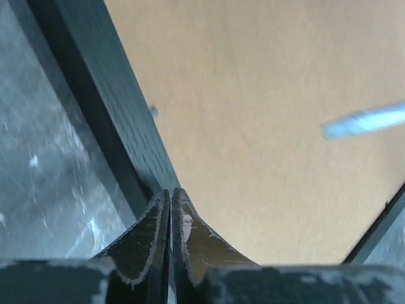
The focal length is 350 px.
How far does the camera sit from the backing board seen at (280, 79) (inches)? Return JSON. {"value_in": 8.4}
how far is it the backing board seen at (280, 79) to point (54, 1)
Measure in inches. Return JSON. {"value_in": 5.4}
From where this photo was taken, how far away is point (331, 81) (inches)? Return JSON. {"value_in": 9.8}
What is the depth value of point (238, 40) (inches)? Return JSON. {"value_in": 7.3}
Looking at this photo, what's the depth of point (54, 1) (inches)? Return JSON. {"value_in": 4.6}
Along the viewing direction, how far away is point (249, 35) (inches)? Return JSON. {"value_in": 7.5}
